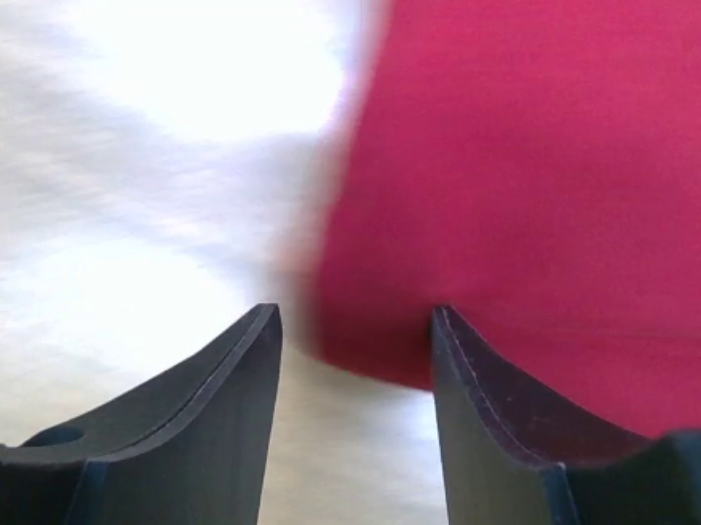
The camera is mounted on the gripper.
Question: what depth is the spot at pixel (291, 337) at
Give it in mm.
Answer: approx. 172 mm

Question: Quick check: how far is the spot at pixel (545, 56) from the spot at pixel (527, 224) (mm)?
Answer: approx. 40 mm

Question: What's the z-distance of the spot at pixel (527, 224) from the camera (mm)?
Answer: approx. 149 mm

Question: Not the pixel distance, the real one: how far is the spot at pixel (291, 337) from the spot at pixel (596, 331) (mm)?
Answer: approx. 79 mm

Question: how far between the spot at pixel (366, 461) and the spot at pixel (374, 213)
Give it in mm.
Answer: approx. 72 mm

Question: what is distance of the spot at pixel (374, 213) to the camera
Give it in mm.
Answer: approx. 155 mm

